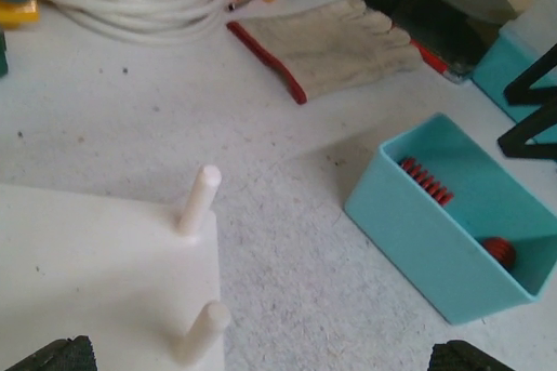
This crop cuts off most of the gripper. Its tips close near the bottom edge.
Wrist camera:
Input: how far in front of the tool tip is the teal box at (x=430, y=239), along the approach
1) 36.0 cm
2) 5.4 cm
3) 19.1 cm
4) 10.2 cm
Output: 3)
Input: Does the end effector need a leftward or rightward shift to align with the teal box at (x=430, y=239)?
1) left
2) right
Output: 2)
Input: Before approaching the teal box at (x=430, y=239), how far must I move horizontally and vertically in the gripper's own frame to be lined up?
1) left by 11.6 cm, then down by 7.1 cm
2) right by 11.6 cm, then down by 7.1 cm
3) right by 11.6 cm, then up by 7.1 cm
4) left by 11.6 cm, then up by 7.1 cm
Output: 2)
